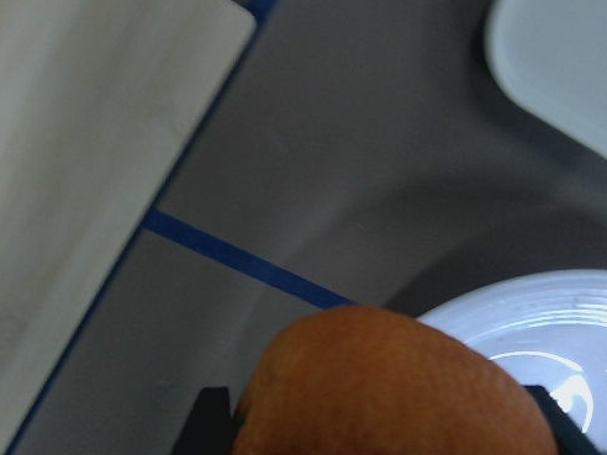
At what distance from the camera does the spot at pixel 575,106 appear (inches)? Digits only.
9.1

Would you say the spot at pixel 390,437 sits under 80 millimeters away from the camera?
No.

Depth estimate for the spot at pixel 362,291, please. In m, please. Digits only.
0.261

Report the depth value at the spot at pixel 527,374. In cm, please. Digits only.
27.4

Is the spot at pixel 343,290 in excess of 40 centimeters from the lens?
No.

